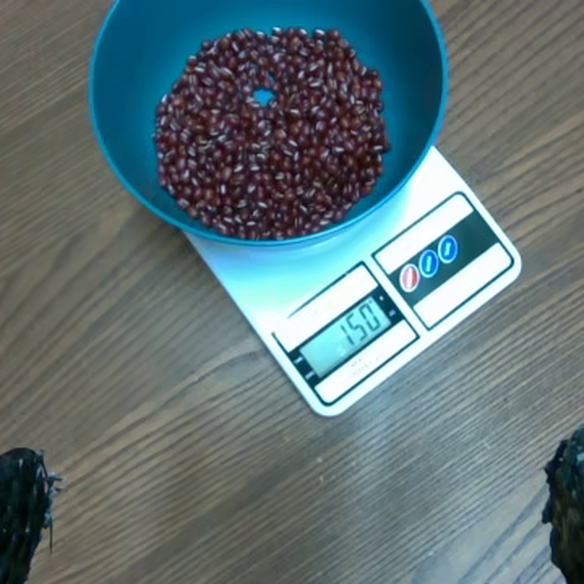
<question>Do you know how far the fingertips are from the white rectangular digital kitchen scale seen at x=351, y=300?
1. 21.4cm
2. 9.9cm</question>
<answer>1</answer>
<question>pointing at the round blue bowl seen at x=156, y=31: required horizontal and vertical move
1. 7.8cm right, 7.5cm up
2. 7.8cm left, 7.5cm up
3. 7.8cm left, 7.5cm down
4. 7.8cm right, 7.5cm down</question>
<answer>2</answer>
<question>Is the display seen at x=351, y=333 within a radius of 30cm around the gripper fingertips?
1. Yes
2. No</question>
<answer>1</answer>
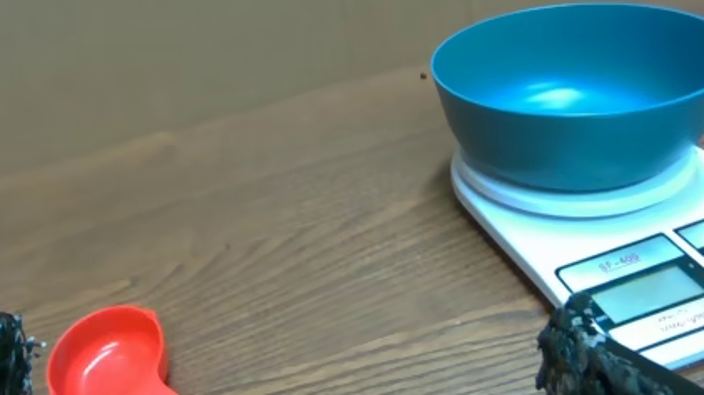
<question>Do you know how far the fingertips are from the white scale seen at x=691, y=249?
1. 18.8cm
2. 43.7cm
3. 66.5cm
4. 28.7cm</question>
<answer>4</answer>
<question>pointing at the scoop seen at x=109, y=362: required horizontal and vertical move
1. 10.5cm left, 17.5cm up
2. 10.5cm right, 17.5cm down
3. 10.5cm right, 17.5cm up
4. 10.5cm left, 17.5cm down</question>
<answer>4</answer>
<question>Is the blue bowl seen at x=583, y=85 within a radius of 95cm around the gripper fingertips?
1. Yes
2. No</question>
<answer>1</answer>
